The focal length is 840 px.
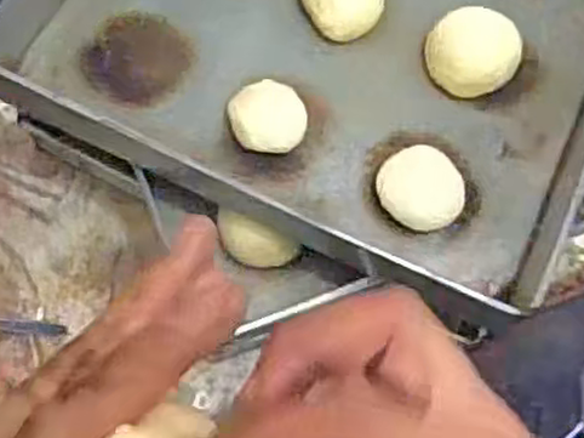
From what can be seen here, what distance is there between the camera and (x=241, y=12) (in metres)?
0.685

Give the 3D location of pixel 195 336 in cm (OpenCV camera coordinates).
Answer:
(-2.7, 3.3, 23.7)

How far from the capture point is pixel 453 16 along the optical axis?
2.094ft

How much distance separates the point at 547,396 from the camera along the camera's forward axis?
1.576m

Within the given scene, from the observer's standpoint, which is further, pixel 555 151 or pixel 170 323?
pixel 555 151

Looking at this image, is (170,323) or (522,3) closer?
(170,323)

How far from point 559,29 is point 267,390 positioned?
0.536 metres

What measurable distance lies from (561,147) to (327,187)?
174 millimetres

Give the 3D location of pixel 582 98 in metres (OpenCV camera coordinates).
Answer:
(0.215, -0.090, 0.645)

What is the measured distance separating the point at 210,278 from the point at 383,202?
36.8 centimetres

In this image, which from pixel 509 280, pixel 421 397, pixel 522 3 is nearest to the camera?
pixel 421 397

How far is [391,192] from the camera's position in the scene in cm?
60.0

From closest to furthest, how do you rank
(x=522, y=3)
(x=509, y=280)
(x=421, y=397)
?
(x=421, y=397) < (x=509, y=280) < (x=522, y=3)

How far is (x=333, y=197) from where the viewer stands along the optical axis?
1.982ft

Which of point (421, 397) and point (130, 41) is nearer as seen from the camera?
point (421, 397)

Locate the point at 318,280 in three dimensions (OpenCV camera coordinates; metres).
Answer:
(0.018, 0.045, 0.623)

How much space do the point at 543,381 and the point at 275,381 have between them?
144.6 cm

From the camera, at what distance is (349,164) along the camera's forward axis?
2.039ft

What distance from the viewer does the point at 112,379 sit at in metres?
0.227

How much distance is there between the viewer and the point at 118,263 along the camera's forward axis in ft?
2.505

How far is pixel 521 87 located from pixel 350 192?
6.32 inches

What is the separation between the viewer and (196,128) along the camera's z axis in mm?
611
